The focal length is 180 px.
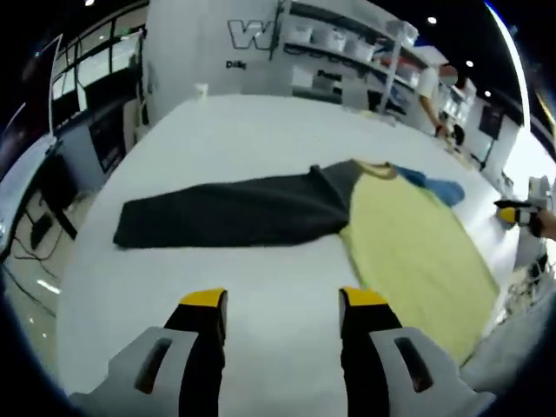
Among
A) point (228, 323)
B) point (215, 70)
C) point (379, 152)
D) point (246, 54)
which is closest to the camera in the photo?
point (228, 323)

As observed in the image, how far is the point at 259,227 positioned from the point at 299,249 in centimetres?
5.0

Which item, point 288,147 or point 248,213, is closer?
point 248,213

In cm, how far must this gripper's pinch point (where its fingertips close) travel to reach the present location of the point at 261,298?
4.6

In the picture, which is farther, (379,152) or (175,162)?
(379,152)

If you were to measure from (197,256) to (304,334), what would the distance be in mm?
124

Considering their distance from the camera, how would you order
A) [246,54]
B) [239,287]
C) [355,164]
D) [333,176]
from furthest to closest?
[246,54] > [355,164] > [333,176] > [239,287]

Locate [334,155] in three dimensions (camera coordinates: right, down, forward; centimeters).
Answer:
(10.9, -11.0, 36.1)

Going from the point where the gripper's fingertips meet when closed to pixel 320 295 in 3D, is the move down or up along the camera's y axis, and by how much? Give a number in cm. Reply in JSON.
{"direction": "down", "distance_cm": 3.7}

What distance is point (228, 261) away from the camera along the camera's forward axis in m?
0.17

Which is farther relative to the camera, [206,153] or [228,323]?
[206,153]

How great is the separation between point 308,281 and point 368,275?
0.08 meters

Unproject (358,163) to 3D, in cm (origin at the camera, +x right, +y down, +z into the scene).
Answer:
(16.0, -9.5, 35.8)

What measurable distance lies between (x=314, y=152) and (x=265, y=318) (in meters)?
0.30

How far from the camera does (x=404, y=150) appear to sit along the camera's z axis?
62.3 cm

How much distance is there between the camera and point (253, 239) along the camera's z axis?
0.19 meters

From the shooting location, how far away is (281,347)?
0.13 meters

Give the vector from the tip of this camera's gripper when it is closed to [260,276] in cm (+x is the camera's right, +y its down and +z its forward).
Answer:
(-1.9, 1.4, 4.3)

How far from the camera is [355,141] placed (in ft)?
1.52

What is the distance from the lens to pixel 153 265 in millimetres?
138

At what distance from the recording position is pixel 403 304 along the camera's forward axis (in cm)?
17.9

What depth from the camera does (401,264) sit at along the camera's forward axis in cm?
22.1

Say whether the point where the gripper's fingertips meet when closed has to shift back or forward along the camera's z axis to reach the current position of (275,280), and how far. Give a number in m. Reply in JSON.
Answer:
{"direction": "forward", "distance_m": 0.045}

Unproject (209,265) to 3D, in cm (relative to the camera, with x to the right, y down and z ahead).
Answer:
(-6.8, 5.3, 15.9)

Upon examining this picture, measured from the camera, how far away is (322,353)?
131mm

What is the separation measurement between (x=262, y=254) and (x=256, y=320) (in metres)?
0.07

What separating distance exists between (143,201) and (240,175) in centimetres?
13.2
